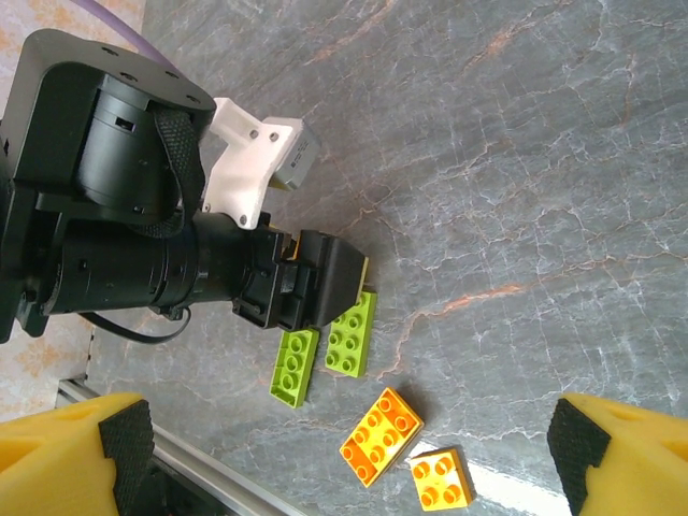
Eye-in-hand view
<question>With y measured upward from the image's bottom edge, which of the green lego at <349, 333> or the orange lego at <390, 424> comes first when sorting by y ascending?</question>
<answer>The orange lego</answer>
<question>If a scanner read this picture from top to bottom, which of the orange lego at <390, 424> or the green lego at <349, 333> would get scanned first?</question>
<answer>The green lego</answer>
